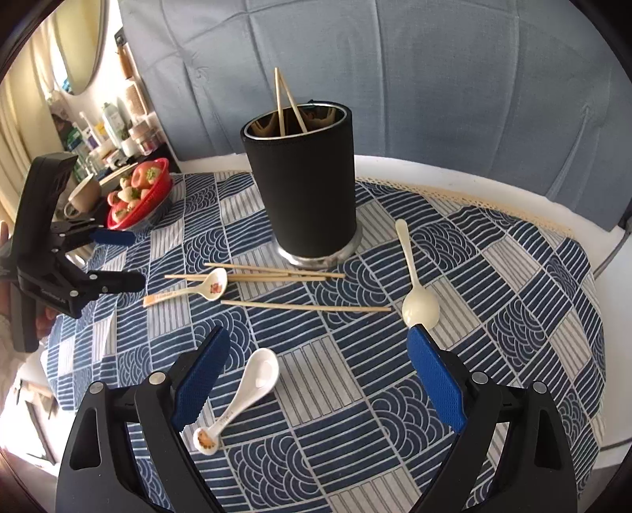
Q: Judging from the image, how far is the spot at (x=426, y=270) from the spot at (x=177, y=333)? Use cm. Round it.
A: 31 cm
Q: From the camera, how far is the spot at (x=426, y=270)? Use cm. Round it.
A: 26 cm
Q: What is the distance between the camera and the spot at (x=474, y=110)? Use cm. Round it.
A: 26 cm
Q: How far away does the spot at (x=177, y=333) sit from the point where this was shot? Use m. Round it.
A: 0.26 m
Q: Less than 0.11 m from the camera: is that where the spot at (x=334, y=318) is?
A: no
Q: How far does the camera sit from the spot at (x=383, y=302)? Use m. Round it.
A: 0.25 m
